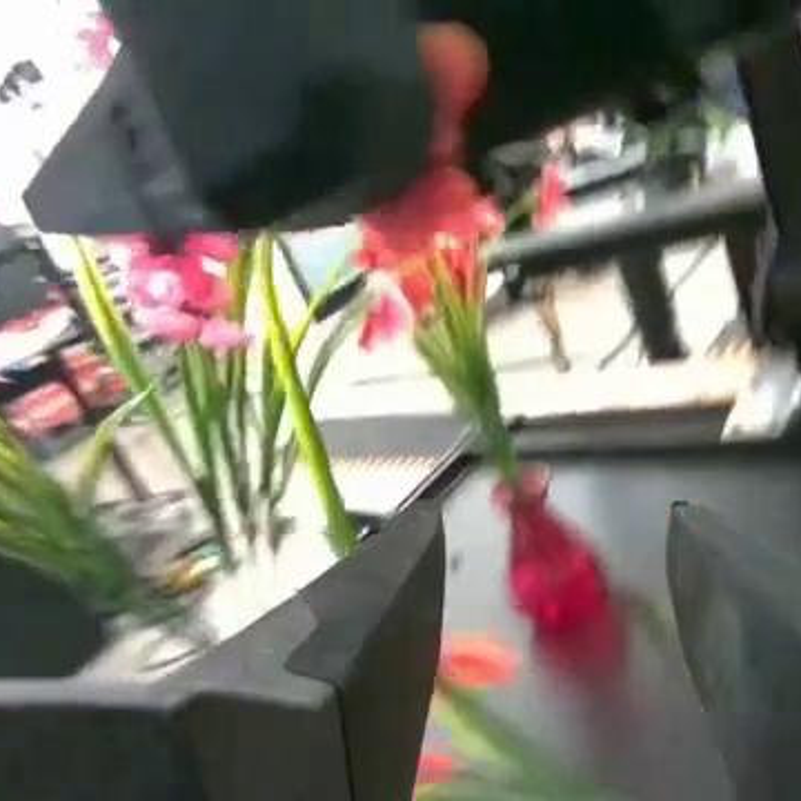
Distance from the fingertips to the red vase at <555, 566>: 369 millimeters.
